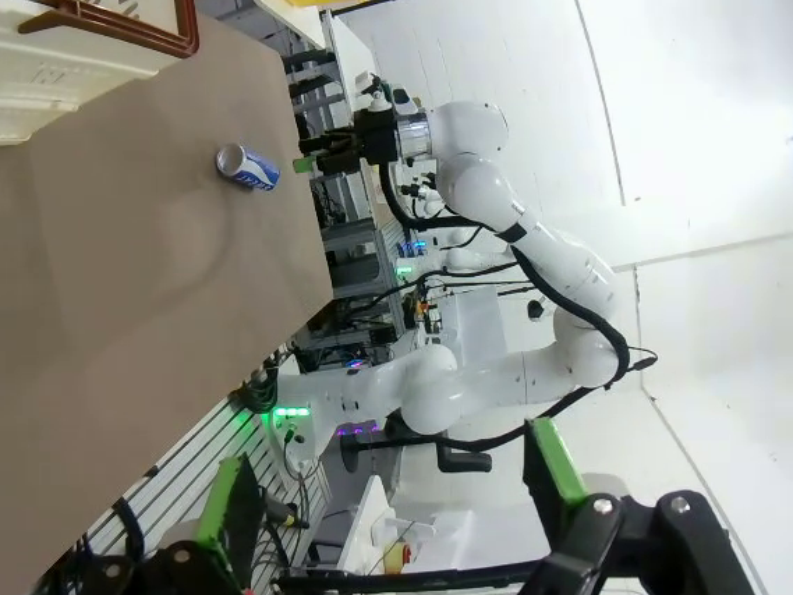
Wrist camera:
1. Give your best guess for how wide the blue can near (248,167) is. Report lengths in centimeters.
5.6 centimeters
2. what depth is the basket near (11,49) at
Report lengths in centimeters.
19.5 centimeters
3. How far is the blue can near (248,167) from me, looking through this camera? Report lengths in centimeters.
74.3 centimeters
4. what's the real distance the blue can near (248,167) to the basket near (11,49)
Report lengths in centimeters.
55.2 centimeters
